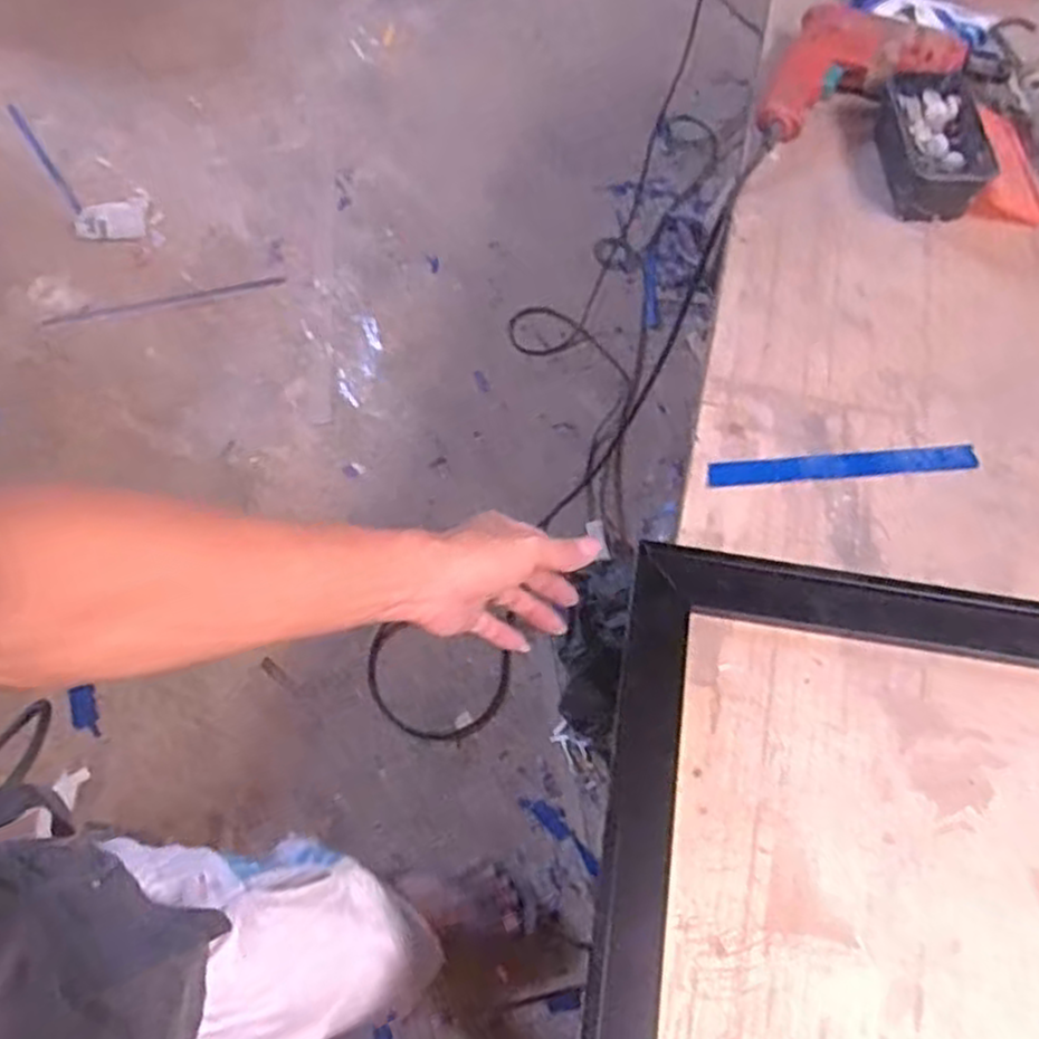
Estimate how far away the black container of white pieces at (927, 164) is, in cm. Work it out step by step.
Edges: (931, 74), (931, 222)
Real span: about 14.0 cm
Span in pixels = 222 - 74 = 148 px
Focal length: about 870 px
Distance from the camera = focal length * real span / span in pixels = 870 * 14.0 / 148 = 82.3 cm
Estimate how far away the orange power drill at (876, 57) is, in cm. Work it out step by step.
Edges: (756, 122), (964, 38)
Real span: about 22.4 cm
Span in pixels = sqrt((964 - 756)^2 + (122 - 38)^2) = 224 px
Distance from the camera = focal length * real span / span in pixels = 870 * 22.4 / 224 = 87.0 cm
